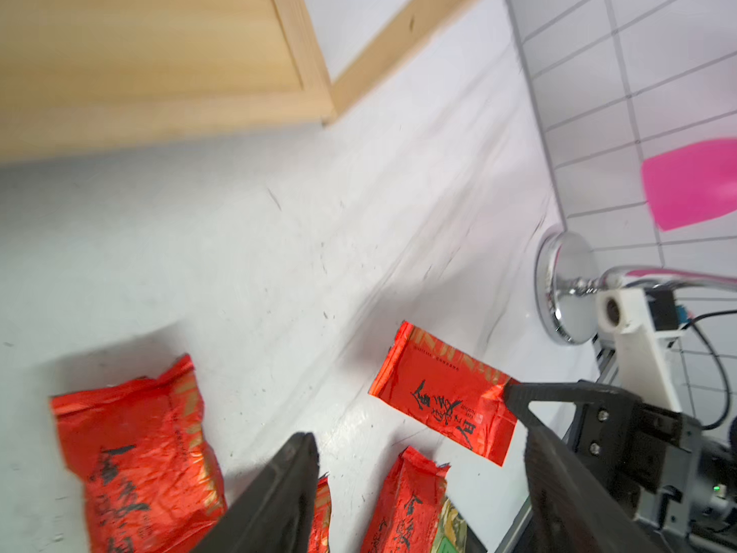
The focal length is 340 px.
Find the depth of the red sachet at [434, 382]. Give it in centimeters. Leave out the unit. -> 23
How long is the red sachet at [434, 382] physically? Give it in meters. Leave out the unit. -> 0.10
